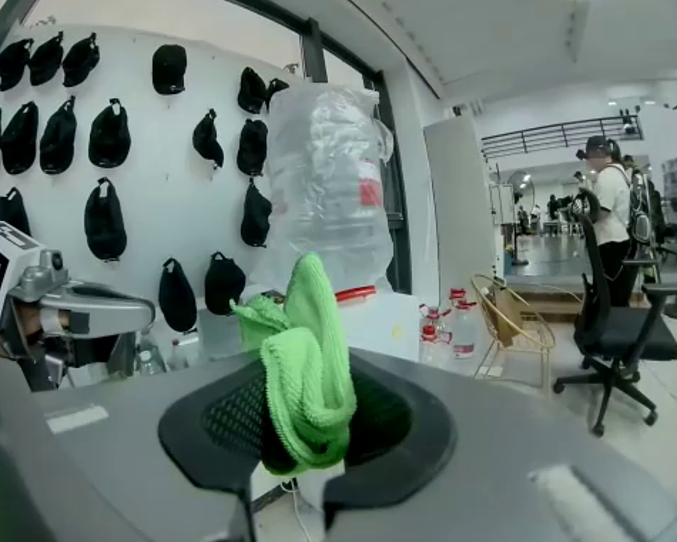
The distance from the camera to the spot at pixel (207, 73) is 614 millimeters.
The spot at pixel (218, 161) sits 690 millimeters from the camera.
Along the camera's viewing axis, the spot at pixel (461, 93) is 2148 millimeters out.
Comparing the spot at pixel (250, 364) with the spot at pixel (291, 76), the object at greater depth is the spot at pixel (291, 76).
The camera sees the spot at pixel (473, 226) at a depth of 1547 millimeters.
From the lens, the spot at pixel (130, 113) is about 439 millimeters away.
